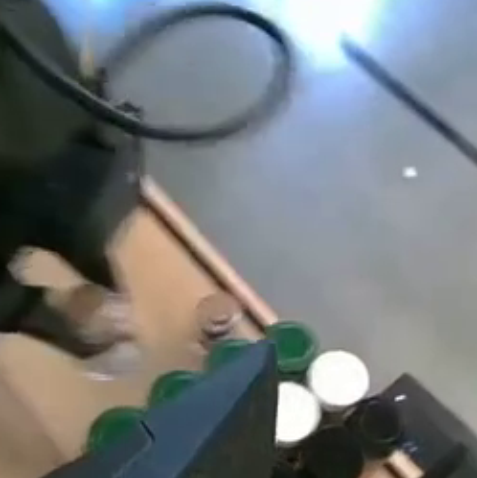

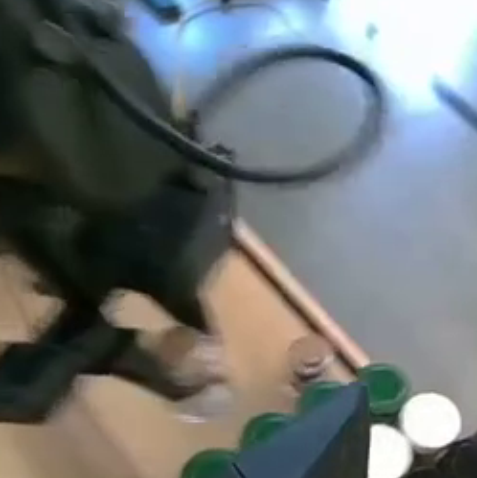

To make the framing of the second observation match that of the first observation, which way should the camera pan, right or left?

right

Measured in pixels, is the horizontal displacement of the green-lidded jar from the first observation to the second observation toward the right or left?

right

